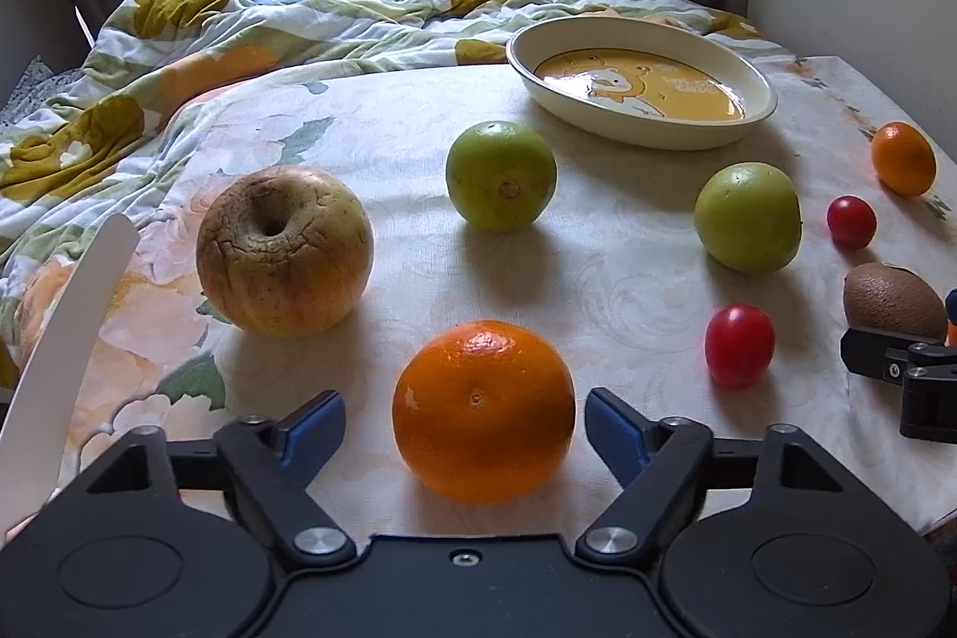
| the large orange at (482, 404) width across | 0.05 m |
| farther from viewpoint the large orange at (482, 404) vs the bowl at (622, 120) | the bowl |
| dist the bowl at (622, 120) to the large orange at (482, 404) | 0.19 m |
